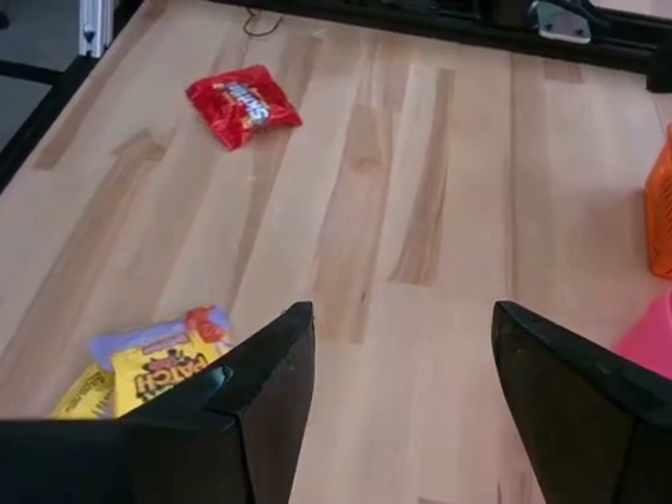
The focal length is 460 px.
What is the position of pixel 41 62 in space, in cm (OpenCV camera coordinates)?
(-100.1, -64.8, 162.2)

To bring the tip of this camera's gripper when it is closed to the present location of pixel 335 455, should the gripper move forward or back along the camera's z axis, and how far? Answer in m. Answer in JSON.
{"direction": "forward", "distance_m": 0.147}

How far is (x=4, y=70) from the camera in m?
1.595

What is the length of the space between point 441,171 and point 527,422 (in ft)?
0.961

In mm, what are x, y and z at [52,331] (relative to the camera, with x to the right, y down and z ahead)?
(-172, 48, 291)

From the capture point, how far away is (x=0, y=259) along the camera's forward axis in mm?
315

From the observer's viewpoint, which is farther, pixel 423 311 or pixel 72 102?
pixel 72 102

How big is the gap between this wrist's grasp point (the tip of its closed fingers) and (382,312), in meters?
0.193

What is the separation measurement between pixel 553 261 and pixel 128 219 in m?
0.308

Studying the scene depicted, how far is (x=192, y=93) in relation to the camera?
396mm

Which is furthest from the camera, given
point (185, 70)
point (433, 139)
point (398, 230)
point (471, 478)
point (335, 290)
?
point (185, 70)

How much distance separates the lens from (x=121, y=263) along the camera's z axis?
316 millimetres

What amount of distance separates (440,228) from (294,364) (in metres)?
0.268

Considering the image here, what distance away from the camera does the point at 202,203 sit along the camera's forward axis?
34.2 cm

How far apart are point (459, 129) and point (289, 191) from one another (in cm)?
15.9

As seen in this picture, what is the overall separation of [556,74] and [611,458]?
0.450 m

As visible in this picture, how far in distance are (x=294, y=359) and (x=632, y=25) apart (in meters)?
0.531

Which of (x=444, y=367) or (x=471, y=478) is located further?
(x=444, y=367)

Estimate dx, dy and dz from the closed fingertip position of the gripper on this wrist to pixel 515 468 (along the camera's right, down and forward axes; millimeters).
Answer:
(83, 106, 143)

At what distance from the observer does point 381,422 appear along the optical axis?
264mm

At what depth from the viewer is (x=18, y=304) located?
300 mm

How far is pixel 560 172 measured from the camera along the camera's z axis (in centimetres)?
36.2

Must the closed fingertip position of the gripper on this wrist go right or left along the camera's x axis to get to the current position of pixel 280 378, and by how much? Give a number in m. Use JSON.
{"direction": "left", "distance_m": 0.028}

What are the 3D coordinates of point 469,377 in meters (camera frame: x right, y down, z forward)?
(0.084, 0.078, 0.278)

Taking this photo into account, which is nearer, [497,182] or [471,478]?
[471,478]

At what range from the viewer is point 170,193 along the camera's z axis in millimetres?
346

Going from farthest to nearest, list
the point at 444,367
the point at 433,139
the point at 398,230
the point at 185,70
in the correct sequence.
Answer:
the point at 185,70 > the point at 433,139 > the point at 398,230 > the point at 444,367
